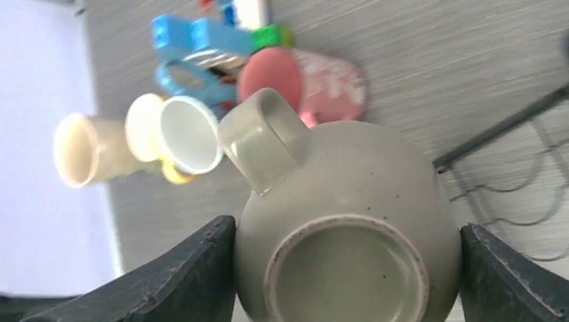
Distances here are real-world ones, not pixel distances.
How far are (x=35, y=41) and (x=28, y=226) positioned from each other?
318mm

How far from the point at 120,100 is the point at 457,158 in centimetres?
58.9

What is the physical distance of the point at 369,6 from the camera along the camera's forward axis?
1.805 feet

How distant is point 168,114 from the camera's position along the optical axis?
1.771 ft

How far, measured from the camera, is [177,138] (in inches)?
21.79

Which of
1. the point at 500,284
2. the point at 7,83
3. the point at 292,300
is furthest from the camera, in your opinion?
the point at 7,83

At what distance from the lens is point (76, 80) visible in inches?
38.30

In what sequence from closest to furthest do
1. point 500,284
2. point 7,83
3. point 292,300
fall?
point 500,284 → point 292,300 → point 7,83

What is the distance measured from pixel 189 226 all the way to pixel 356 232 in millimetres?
675

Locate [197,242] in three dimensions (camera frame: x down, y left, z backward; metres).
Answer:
(0.019, 0.020, -0.121)

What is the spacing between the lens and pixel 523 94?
44.5 cm

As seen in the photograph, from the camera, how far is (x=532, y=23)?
17.19 inches

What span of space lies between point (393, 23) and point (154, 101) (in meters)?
0.31

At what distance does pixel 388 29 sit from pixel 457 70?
0.09 metres

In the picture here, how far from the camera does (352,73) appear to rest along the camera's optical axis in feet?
1.77

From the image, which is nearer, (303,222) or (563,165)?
(303,222)

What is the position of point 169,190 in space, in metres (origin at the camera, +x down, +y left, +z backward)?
(0.045, 0.170, -0.793)

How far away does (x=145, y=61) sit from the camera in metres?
0.82

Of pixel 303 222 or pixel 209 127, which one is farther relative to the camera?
pixel 209 127

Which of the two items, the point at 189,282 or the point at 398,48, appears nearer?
the point at 189,282

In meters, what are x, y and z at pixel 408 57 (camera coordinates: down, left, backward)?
(-0.110, -0.133, -0.522)

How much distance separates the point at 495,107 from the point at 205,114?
0.28 meters

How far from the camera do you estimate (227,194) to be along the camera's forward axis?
71.1 centimetres
